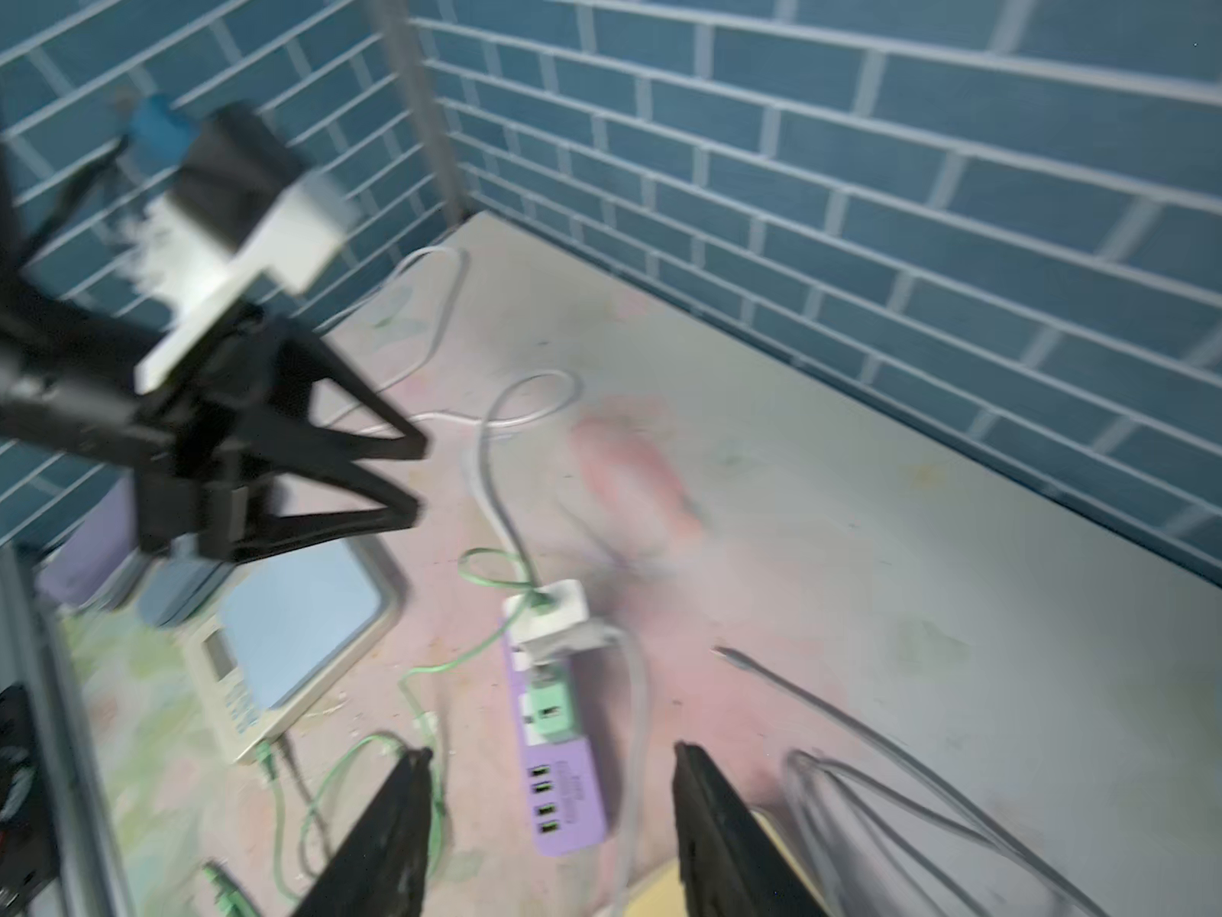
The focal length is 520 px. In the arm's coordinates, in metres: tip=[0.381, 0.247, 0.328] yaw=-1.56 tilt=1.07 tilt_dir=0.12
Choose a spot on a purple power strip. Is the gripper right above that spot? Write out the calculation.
Purple power strip: at (568, 816)
Going straight down, the gripper lands at: (631, 828)
Offset right in the picture ≈ -0.039 m
Offset up in the picture ≈ 0.005 m
Picture right, in the arm's axes = (cos(yaw), sin(yaw)) = (cos(-1.56), sin(-1.56)) = (0.011, -1.000)
Picture up, in the arm's axes = (-sin(yaw), cos(yaw)) = (1.000, 0.011)
Move = offset right × picture right + offset up × picture up = -0.039 × (0.011, -1.000) + 0.005 × (1.000, 0.011) = (0.005, 0.039) m
Goal = tip + move = (0.381, 0.247) + (0.005, 0.039) = (0.386, 0.286) m
Length of the move = √(0.005² + 0.039²) = 0.039 m
Lined up (within 0.02 m)? 0.039 ≥ 0.02, so no
